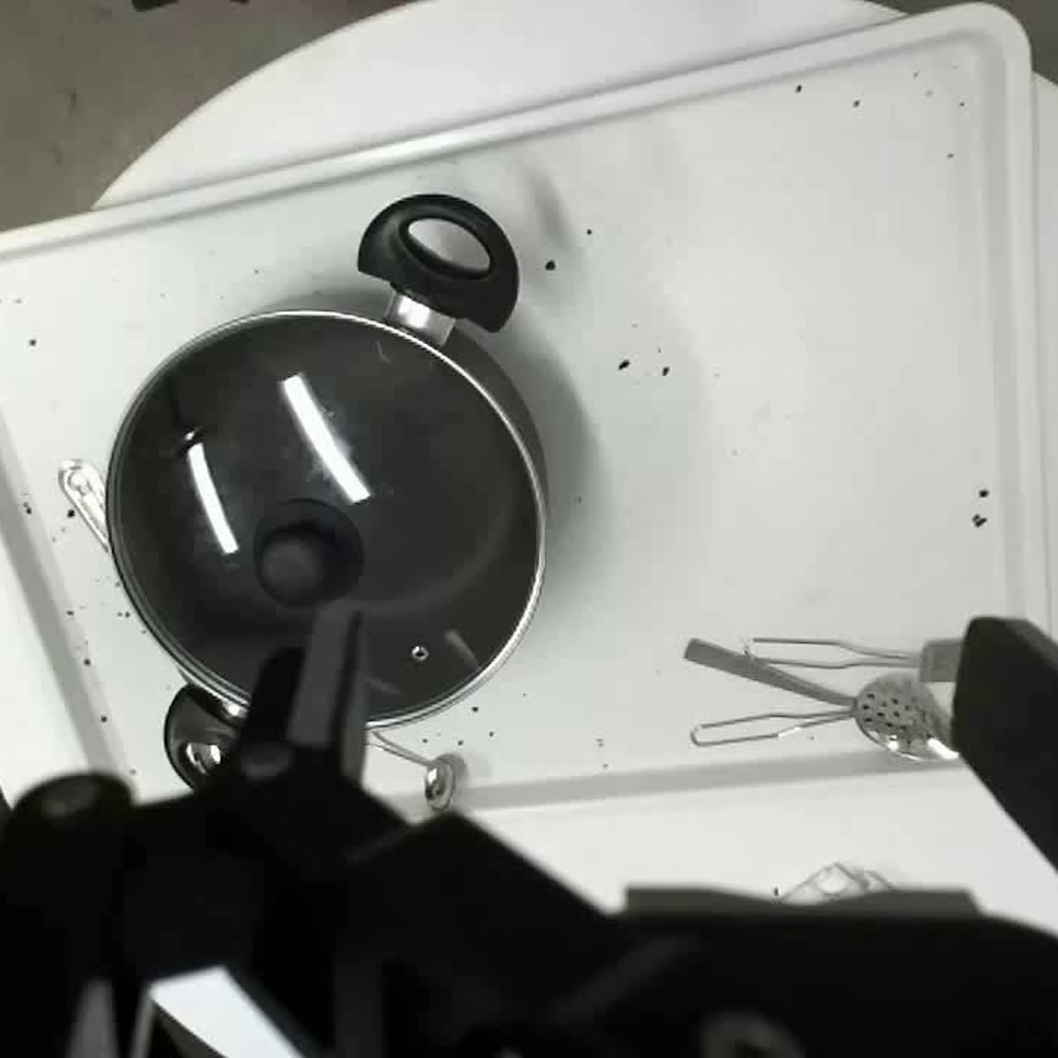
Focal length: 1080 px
Does the pot handle fit in 4.7 inches of space side to side? Reply YES or NO.
YES
How far into the scene is the lid, counting from the camera? Roughly is fine. Tell me briefly.
27 inches or so.
How much does the pot handle measure along its longest side? Roughly is fine. Tell me briefly.
Probably 3 inches.
Work out how far the tray is from the camera's viewpoint. Roughly is fine. Tell me briefly.
Roughly 24 inches.
Distance of the pot handle from the lens? Roughly is fine. Tell me briefly.
Close to 21 inches.
